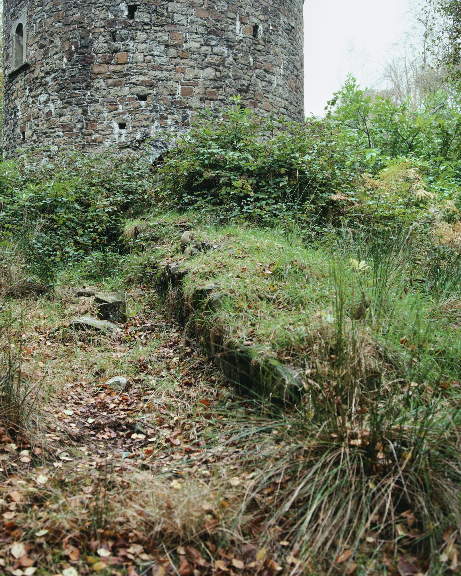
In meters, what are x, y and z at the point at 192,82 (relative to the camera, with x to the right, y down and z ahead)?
(-0.75, -4.02, 9.56)

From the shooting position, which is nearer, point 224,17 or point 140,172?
point 140,172

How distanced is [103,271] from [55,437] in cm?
343

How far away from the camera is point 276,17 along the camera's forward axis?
35.4 ft

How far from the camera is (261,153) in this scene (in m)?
6.45

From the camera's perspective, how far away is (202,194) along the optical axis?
6681 millimetres

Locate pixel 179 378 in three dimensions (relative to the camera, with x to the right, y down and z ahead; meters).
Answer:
(-0.38, 0.67, 3.68)

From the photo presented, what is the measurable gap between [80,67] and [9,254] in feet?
19.0

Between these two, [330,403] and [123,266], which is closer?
[330,403]

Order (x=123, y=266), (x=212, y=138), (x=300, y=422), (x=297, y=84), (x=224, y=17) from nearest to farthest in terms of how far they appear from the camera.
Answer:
(x=300, y=422), (x=123, y=266), (x=212, y=138), (x=224, y=17), (x=297, y=84)

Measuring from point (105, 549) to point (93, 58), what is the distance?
31.1 feet

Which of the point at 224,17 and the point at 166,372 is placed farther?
the point at 224,17

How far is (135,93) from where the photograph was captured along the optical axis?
9351 millimetres

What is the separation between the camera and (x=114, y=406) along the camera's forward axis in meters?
3.36

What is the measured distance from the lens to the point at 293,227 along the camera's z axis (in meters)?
5.09

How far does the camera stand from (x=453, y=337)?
3.22 meters

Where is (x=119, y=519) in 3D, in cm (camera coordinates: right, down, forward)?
(-48, 100, 215)

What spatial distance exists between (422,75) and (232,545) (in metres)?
21.0

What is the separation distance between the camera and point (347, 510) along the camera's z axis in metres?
2.05

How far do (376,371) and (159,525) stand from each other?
53.1 inches

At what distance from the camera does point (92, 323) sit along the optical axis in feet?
14.6

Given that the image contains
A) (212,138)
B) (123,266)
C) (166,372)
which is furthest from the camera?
(212,138)

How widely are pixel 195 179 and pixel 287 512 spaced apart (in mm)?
5195
